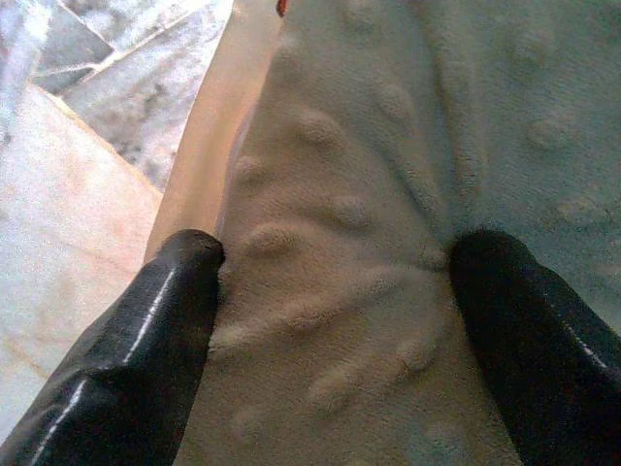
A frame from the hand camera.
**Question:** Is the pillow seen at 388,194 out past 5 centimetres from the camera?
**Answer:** Yep.

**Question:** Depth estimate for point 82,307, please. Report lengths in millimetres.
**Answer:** Roughly 425 millimetres.

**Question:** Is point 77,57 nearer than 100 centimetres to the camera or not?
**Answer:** Yep.

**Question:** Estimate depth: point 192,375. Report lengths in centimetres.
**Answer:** Roughly 7.5 centimetres.

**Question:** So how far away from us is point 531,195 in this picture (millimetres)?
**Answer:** Roughly 93 millimetres.

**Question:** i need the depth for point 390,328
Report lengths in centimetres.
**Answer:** Roughly 8.6 centimetres.

